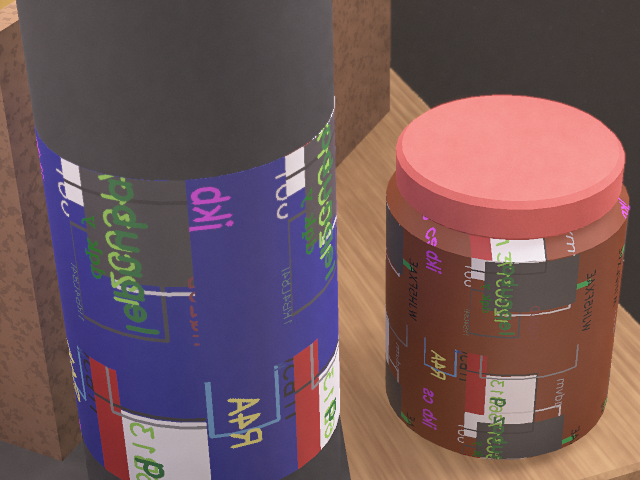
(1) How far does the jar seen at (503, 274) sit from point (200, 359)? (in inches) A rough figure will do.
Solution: ~4 inches.
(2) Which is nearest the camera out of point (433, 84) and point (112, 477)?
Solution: Point (112, 477).
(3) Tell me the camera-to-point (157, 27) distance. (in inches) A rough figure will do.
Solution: ~14 inches.
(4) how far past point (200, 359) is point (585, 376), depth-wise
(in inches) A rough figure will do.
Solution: ~3 inches.
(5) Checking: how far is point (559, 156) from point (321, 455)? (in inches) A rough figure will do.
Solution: ~5 inches.
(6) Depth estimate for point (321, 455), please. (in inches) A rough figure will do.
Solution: ~18 inches.
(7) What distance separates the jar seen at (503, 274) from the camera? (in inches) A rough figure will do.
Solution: ~18 inches.
